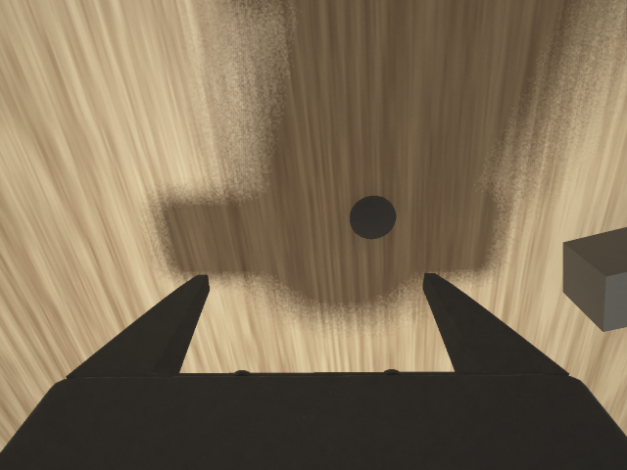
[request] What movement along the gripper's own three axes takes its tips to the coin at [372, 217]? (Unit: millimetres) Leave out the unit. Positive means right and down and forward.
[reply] 25, -13, 31
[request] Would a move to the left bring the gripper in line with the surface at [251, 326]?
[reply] yes
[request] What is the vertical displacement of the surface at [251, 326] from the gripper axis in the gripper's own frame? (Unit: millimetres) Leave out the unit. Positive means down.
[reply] 51
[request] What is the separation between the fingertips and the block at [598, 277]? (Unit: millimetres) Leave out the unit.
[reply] 116
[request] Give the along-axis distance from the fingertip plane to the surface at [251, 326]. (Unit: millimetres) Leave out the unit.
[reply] 34
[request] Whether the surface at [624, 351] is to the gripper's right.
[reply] yes
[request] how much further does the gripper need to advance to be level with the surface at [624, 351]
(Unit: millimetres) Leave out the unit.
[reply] 34
